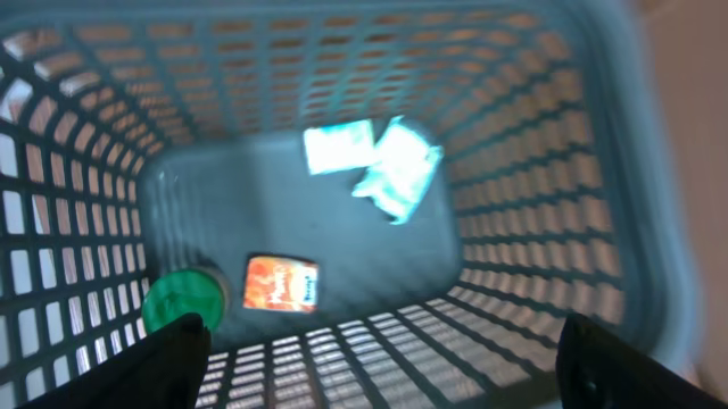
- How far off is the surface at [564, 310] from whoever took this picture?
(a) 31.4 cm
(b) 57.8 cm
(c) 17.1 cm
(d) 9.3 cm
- (a) 31.4 cm
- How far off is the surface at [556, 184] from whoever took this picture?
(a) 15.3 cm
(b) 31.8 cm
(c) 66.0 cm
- (b) 31.8 cm
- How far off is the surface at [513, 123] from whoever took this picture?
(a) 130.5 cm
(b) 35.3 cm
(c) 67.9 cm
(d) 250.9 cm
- (b) 35.3 cm
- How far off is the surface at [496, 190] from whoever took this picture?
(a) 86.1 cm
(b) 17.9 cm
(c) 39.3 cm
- (c) 39.3 cm
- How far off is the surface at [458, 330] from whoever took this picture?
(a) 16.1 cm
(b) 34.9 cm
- (b) 34.9 cm
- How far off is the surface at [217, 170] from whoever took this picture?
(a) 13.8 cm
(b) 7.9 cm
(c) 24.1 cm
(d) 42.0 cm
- (d) 42.0 cm
